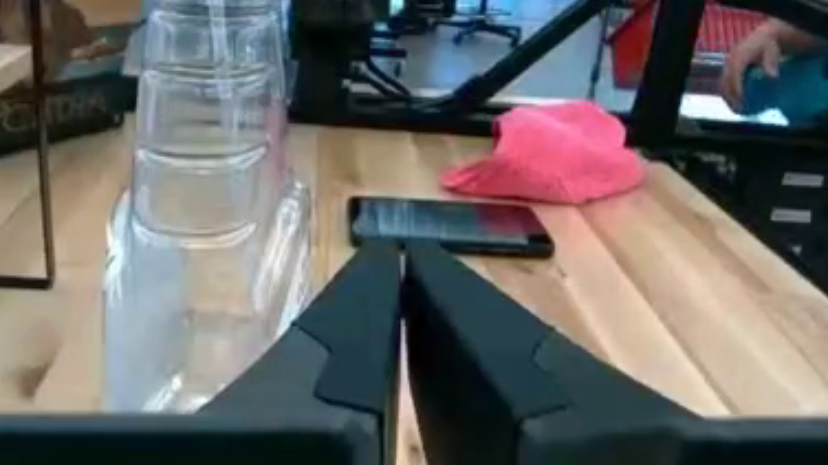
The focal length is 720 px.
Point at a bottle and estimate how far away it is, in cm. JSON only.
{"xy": [205, 40], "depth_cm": 19.0}
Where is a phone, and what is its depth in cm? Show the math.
Pixel: (498, 230)
Edge pixels: (350, 220), (547, 232)
Apparent size = sqrt((547 - 350)**2 + (232 - 220)**2) = 197 px
Actual size ~ 15.3 cm
Depth = focal length * actual size / apparent size = 720 * 15.3 / 197 = 55.9 cm
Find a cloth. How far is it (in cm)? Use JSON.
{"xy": [562, 161], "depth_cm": 62.3}
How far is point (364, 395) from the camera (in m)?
0.060
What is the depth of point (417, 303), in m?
0.089
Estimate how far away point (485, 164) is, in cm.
63.5
